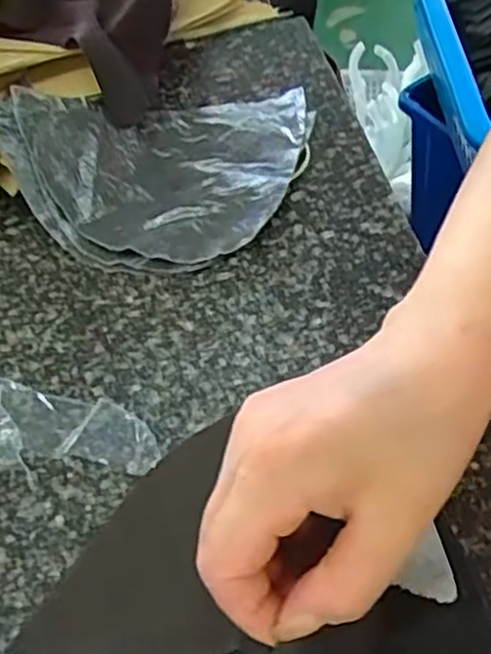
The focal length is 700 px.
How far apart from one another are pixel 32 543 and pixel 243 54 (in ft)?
1.11

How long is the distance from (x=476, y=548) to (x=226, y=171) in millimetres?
245

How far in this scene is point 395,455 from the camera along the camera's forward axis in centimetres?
21.4

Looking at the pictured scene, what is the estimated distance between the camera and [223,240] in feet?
1.23

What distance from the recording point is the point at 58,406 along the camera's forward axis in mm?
335

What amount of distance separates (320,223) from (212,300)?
0.249 ft

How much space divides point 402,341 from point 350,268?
5.11 inches

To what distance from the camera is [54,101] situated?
0.39 m

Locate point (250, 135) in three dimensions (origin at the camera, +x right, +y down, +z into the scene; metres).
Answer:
(0.004, -0.113, 0.419)

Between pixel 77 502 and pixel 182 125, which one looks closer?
pixel 77 502

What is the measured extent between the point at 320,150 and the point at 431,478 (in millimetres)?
249

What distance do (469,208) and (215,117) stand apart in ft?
0.63

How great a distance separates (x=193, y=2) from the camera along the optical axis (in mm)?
496

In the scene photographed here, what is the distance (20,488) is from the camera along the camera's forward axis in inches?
12.24

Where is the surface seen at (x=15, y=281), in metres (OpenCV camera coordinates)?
(-0.122, -0.024, 0.383)

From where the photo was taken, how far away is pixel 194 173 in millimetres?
406

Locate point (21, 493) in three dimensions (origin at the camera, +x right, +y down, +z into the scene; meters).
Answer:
(-0.097, 0.073, 0.309)

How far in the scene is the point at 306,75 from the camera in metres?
0.46

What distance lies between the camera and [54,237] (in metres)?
0.39
